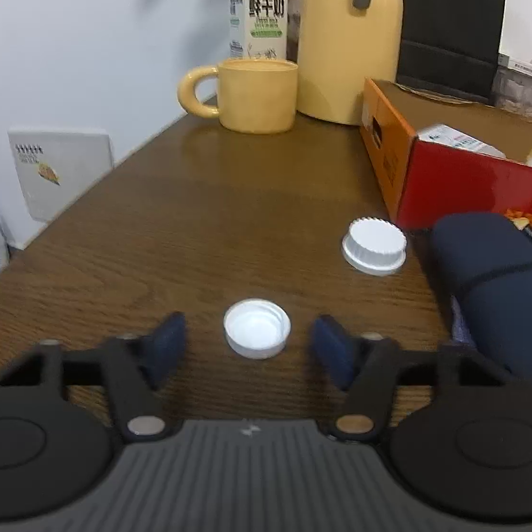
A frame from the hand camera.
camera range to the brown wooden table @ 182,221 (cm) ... 25.0
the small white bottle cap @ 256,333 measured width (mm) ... 31
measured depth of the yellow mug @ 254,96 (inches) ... 14.7
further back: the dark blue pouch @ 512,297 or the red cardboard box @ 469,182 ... red cardboard box
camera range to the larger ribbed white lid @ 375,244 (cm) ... 20.5
